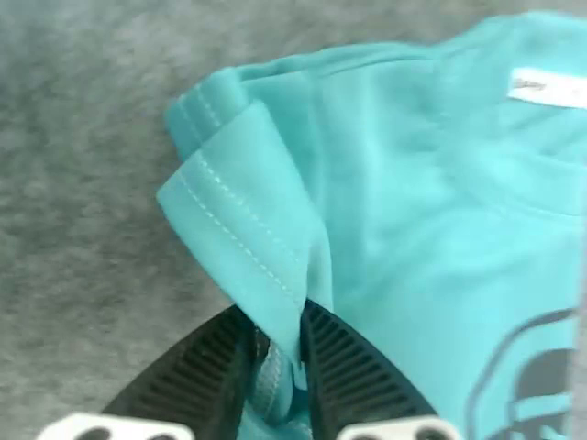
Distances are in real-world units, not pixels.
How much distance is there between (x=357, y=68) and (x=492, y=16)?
0.063m

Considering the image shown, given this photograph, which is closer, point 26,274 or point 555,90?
point 26,274

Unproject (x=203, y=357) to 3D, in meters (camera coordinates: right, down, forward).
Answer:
(-0.023, 0.032, 0.096)

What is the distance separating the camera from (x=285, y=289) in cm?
12.1

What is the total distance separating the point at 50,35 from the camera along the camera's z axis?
120 millimetres

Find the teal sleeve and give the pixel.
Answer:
[252, 247]

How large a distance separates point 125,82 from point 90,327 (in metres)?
0.083

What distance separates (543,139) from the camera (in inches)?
6.27

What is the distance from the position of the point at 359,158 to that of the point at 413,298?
58mm

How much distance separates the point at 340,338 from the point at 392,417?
3.0 centimetres

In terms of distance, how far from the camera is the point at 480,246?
0.161 meters

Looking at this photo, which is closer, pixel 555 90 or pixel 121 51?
pixel 121 51

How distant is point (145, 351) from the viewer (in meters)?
0.149

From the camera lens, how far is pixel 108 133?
0.131m

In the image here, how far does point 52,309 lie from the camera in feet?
0.452

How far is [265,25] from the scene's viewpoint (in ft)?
0.456

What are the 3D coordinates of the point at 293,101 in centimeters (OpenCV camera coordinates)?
(-0.3, -3.9, 13.7)
